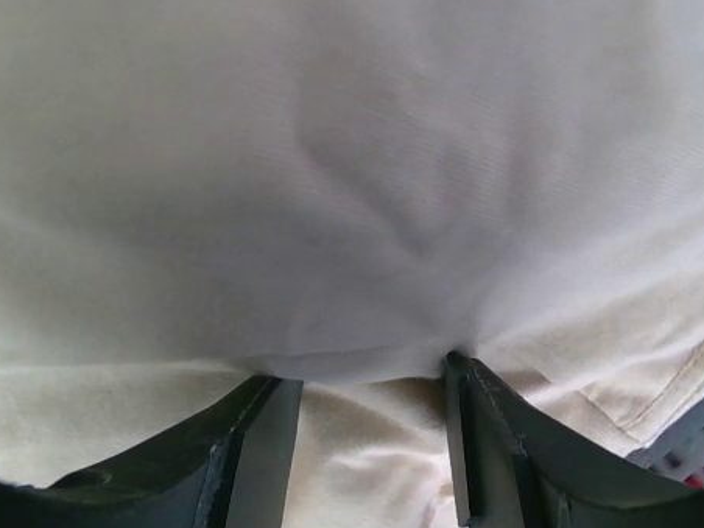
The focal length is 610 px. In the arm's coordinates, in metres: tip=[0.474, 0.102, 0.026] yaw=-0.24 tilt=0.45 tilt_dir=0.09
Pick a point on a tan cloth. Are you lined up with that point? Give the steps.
Tan cloth: at (335, 153)
Where the gripper would land: (362, 355)
Gap right in the image ≈ -0.001 m
Gap up in the image ≈ 0.052 m
Image right, in the arm's axes = (cos(yaw), sin(yaw)) = (cos(-0.24), sin(-0.24)) = (0.971, -0.238)
Image up, in the arm's axes = (-sin(yaw), cos(yaw)) = (0.238, 0.971)
Move = gap right × image right + gap up × image up = -0.001 × (0.971, -0.238) + 0.052 × (0.238, 0.971) = (0.011, 0.051) m
New position = tip + move = (0.474, 0.102) + (0.011, 0.051) = (0.485, 0.153) m
Distance to move = √(0.011² + 0.051²) = 0.052 m
Lined up (within 0.02 m)? 0.052 ≥ 0.02, so no
